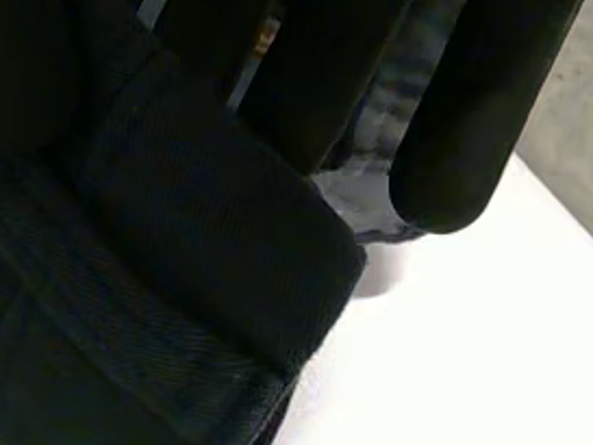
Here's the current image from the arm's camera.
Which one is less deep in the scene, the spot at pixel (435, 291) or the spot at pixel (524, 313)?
The spot at pixel (435, 291), by the look of it.
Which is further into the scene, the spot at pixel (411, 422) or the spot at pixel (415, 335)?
The spot at pixel (415, 335), I'd say.
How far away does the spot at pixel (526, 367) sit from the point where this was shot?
Looks like 34.3 cm.
